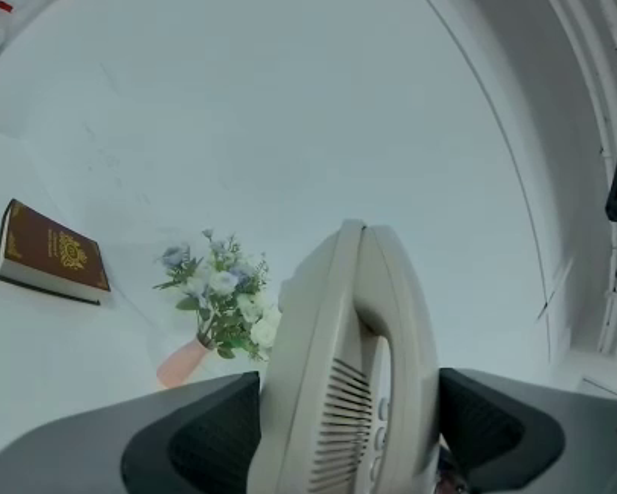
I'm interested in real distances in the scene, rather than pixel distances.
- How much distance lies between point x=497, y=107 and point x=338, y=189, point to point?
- Approx. 88.0 centimeters.
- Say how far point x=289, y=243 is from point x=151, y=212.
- Approx. 33.5 centimeters.
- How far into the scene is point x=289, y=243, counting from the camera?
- Approx. 57.3 centimeters.
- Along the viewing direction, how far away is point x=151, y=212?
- Approx. 49.1 centimeters.
